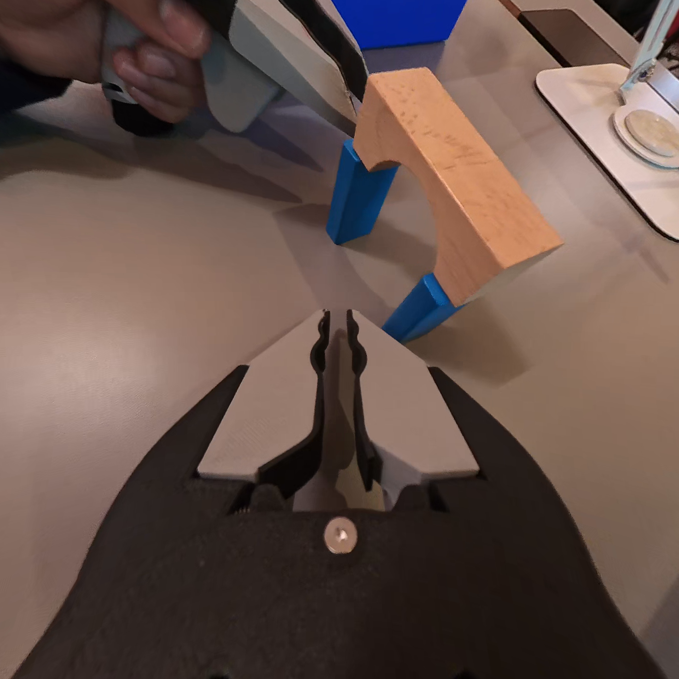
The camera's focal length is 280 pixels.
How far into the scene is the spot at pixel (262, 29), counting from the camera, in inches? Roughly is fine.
4 inches
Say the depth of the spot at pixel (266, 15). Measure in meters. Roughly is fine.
0.11 meters
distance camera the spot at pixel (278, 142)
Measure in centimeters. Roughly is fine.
21 centimeters
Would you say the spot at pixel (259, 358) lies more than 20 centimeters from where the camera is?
no
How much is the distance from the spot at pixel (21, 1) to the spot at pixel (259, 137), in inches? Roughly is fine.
5 inches
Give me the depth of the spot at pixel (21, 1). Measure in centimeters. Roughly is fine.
12 centimeters
